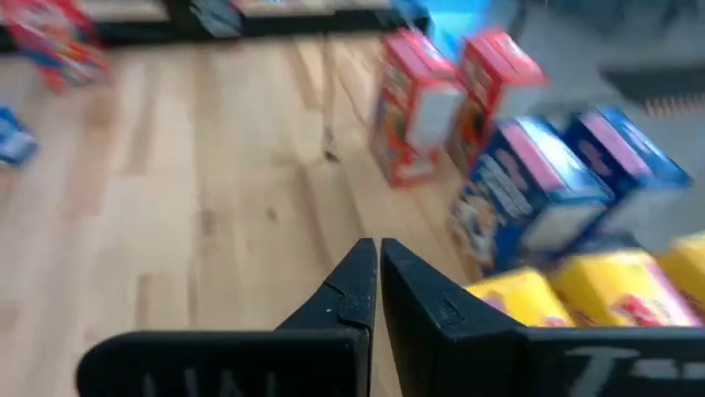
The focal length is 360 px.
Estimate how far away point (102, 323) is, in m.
0.295
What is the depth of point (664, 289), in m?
0.164
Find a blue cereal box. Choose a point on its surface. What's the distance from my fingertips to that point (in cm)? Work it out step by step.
Where the fingertips would meet: at (385, 257), depth ~ 10.9 cm
Blue cereal box: at (534, 196), depth ~ 21.3 cm
Ahead = object depth - fingertip depth = 21.3 - 10.9 = 10.4 cm
Right of the fingertips ~ 9.9 cm
Down from the fingertips ~ -1.8 cm
Distance = sqrt(ahead**2 + right**2 + down**2) = sqrt(10.4**2 + 9.9**2 + (-1.8)**2) = 14.5 cm
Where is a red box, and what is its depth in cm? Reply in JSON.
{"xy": [498, 67], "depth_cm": 28.9}
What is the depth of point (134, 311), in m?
0.303
